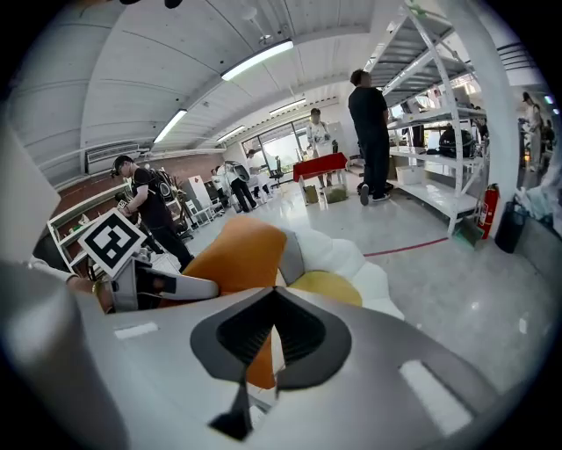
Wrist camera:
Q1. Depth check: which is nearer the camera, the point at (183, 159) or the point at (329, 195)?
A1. It's the point at (329, 195).

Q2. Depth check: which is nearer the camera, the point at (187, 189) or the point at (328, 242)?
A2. It's the point at (328, 242).

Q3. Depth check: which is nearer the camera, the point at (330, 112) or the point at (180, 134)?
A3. It's the point at (180, 134).

